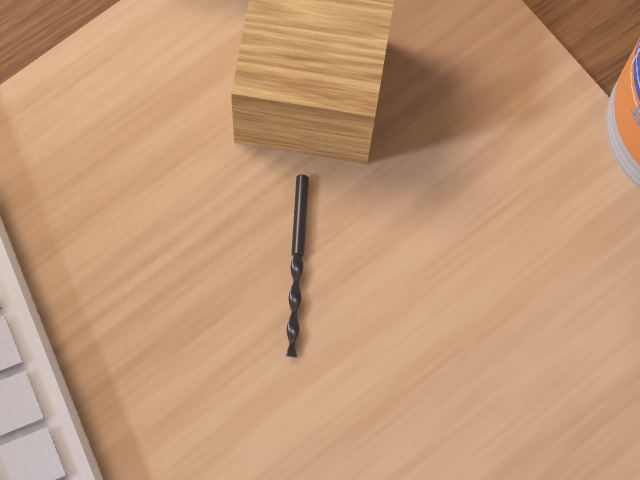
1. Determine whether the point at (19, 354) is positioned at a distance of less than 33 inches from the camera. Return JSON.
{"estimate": true}
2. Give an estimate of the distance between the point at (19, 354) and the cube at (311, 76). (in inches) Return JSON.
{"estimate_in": 4.9}
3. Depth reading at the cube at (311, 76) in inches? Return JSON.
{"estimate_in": 20.3}
